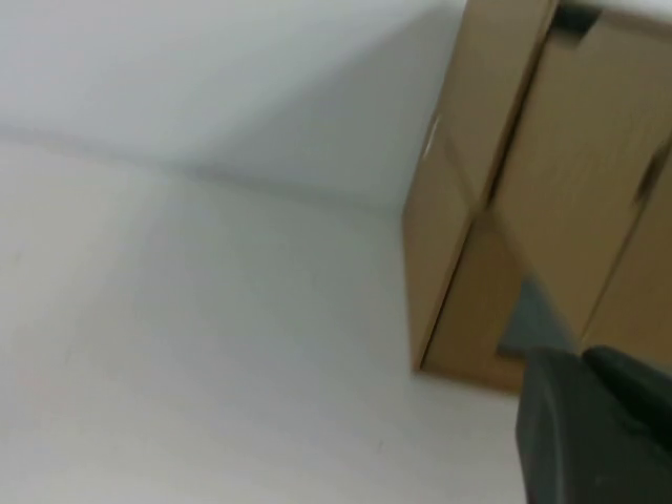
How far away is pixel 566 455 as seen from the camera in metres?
0.082

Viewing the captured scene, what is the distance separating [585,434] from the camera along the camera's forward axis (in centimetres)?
8.6

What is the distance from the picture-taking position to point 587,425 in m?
0.088

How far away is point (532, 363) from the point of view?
4.40 inches

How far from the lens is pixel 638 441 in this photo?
8.4 centimetres

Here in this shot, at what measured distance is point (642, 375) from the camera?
0.345ft

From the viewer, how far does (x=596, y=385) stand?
98mm
